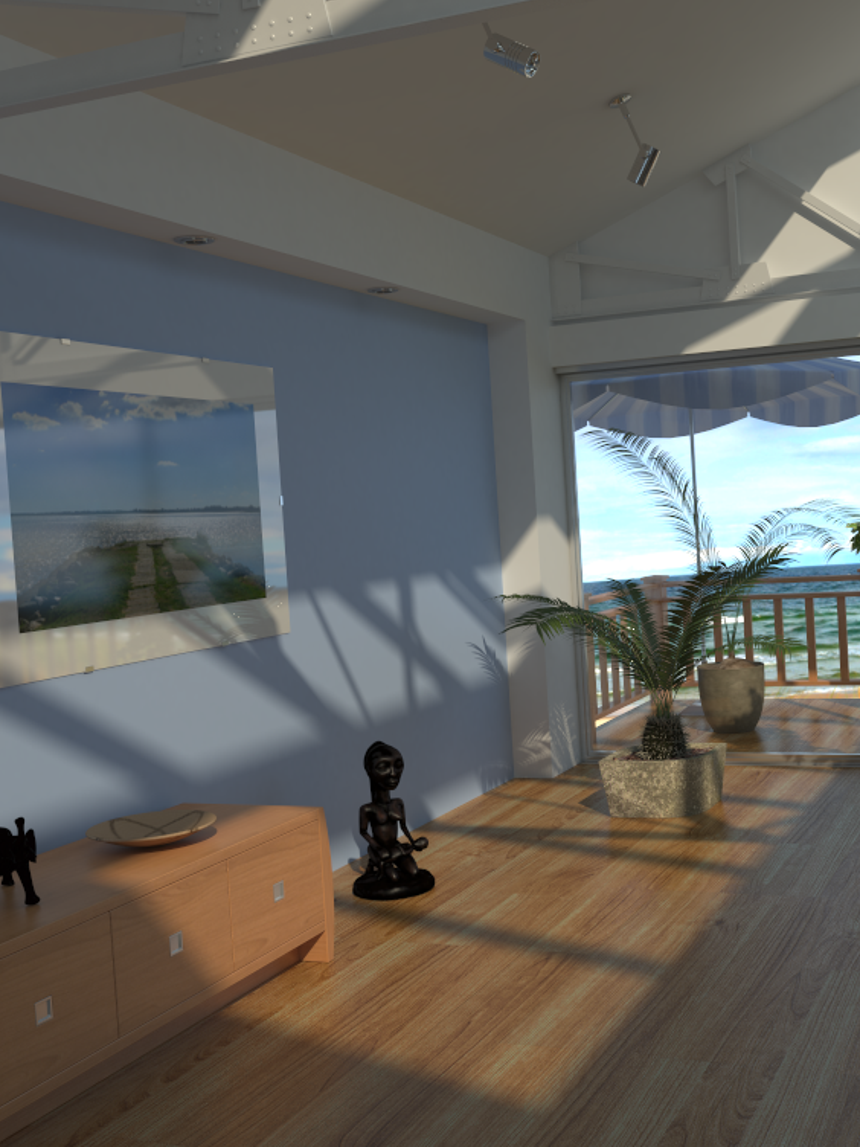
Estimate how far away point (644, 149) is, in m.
5.23
